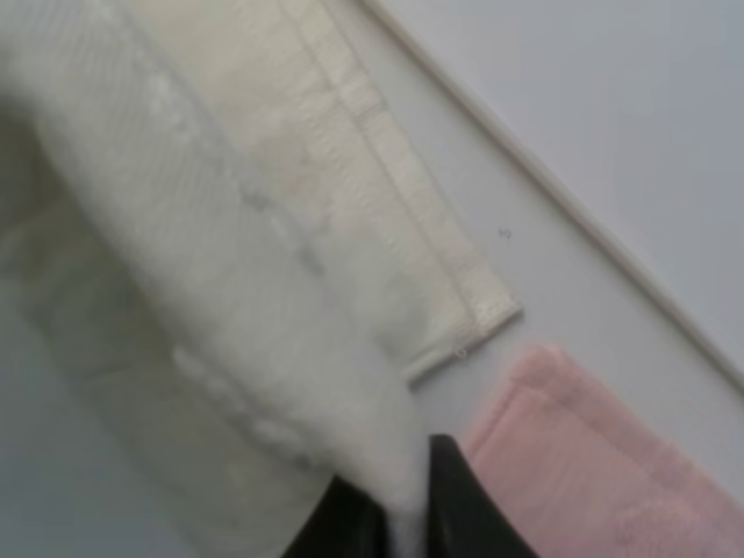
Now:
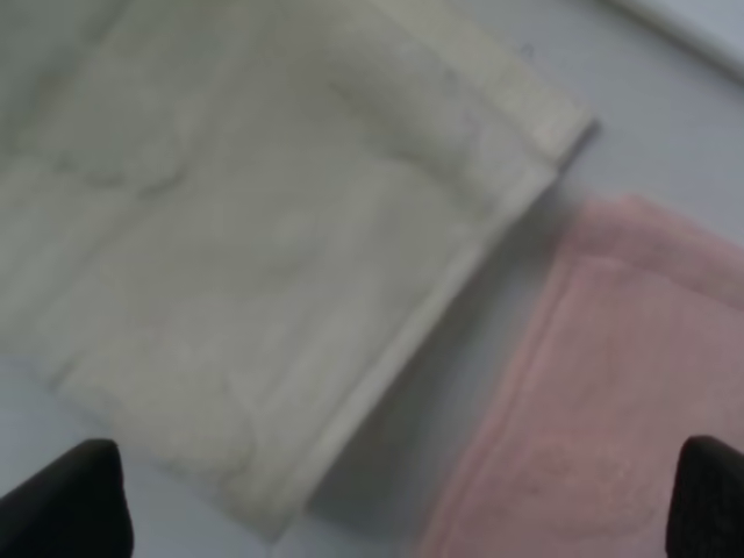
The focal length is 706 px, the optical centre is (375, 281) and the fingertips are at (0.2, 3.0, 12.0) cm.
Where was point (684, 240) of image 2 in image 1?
[589, 388]
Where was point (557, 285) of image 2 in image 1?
[501, 403]
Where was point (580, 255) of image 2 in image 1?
[521, 384]
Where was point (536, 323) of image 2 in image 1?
[480, 425]
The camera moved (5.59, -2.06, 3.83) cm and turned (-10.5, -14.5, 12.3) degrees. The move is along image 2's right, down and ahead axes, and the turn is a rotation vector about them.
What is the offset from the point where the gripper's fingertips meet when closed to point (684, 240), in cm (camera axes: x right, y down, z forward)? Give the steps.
Same point in image 1: (589, 388)
Lens distortion: small
Corrected for the turn = (589, 388) rotated by (10.5, 14.5, -12.3) degrees = (809, 189)
Shift in x = 809 - 684 = 125 px
Pixels from centre = 809 - 375 = 434 px
Depth = (focal length * move right - pixels from centre * move ahead) / shift = (706 * 5.59 - 434 * 3.83) / 125 = (3946.54 - 1662.22) / 125 = 2284.32 / 125 = 18.3 cm
Right of the camera = (x - centre x) * depth / focal length = (684 - 375) * 18.3 / 706 = 8.0 cm
Down from the camera = (y - centre y) * depth / focal length = (240 - 281) * 18.3 / 706 = -1.1 cm
From the fingertips = (right, down, depth) - fingertips = (8.0, -1.1, 18.3) - (0.2, 3.0, 12.0) = (7.8, -4.1, 6.3) cm
Is that point where the fingertips would close? no
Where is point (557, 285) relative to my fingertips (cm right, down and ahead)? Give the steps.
Same point in image 1: (501, 403)
Lens distortion: small
Corrected for the turn = (501, 403) rotated by (10.5, 14.5, -12.3) degrees = (706, 226)
Shift in x = 706 - 557 = 149 px
Pixels from centre = 706 - 375 = 331 px
Depth = (focal length * move right - pixels from centre * move ahead) / shift = (706 * 5.59 - 331 * 3.83) / 149 = (3946.54 - 1267.73) / 149 = 2678.81 / 149 = 18.0 cm
Right of the camera = (x - centre x) * depth / focal length = (557 - 375) * 18.0 / 706 = 4.6 cm
Down from the camera = (y - centre y) * depth / focal length = (285 - 281) * 18.0 / 706 = 0.1 cm
From the fingertips = (right, down, depth) - fingertips = (4.6, 0.1, 18.0) - (0.2, 3.0, 12.0) = (4.4, -2.9, 6.0) cm
Is that point where the fingertips would close? no
